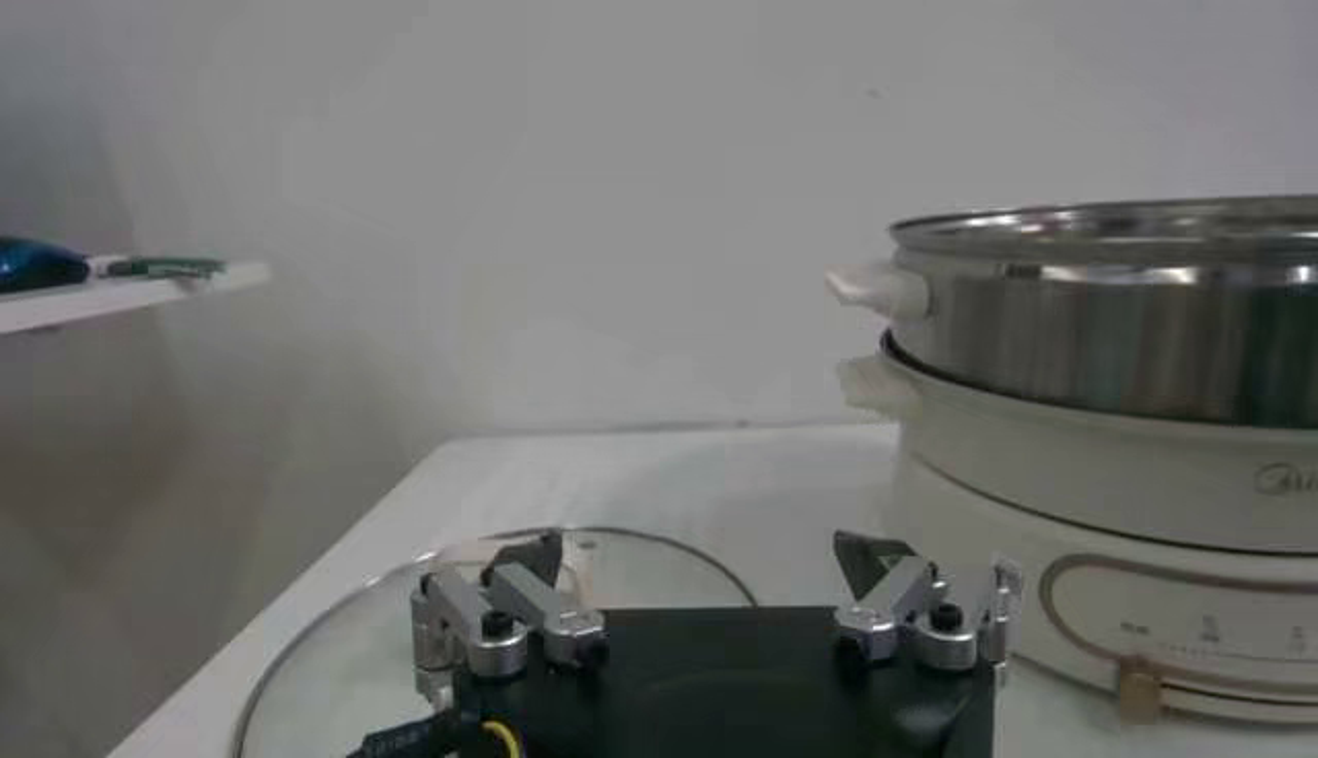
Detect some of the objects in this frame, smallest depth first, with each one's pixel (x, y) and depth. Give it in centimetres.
1. stainless steel steamer pot: [1174, 309], 26.4 cm
2. white electric cooker: [1115, 402], 28.3 cm
3. blue object: [25, 264], 45.7 cm

